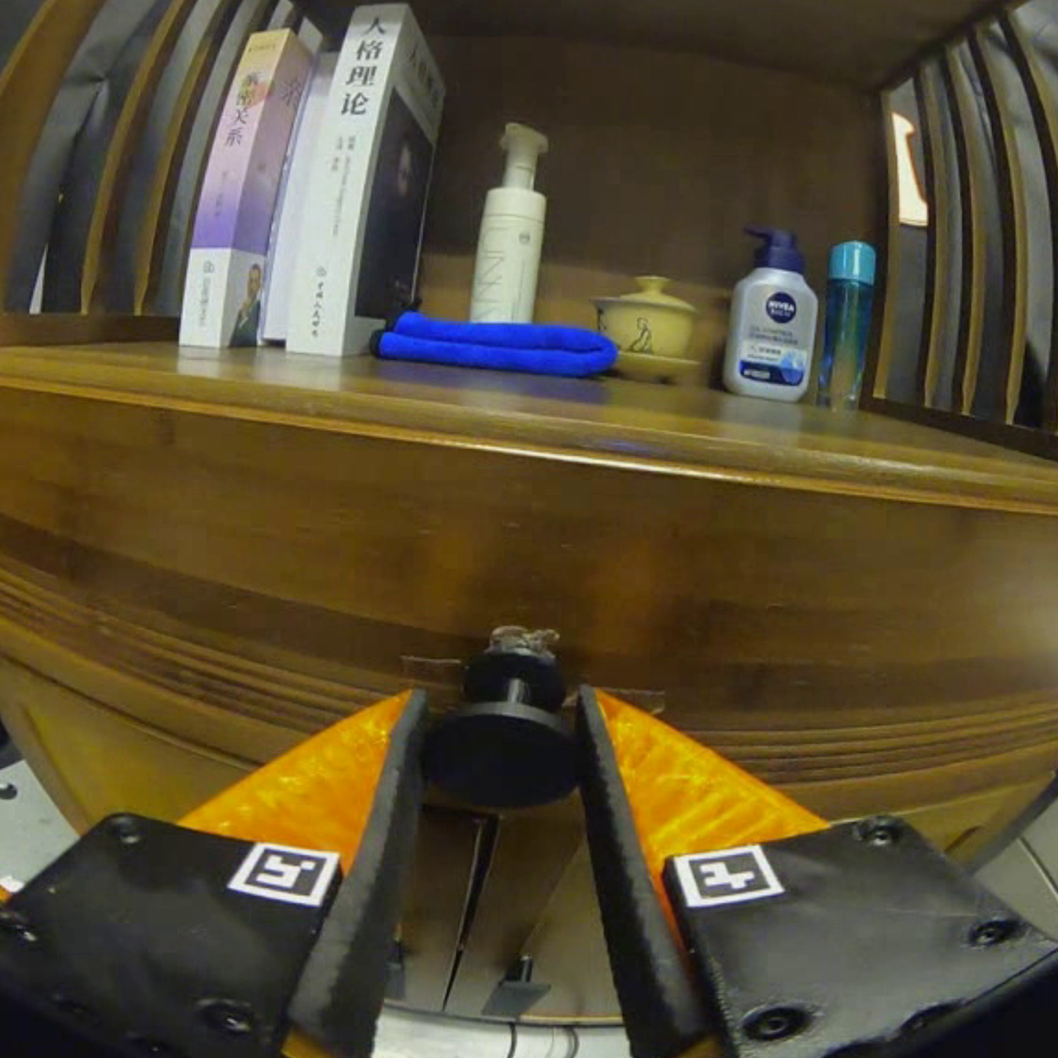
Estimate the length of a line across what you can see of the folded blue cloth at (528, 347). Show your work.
True size ~ 13.3 cm
Edges: (382, 335), (618, 355)
Apparent size = sqrt((618 - 382)**2 + (355 - 335)**2) = 237 px
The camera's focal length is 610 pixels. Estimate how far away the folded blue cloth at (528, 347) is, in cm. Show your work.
Distance = focal length * true size / apparent size = 610 * 13.3 / 237 = 34.2 cm
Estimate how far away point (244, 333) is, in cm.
31.7
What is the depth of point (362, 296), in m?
0.32
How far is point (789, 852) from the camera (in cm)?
6.0
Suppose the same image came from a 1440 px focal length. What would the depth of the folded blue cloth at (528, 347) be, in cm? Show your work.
Distance = focal length * true size / apparent size = 1440 * 13.3 / 237 = 80.8 cm
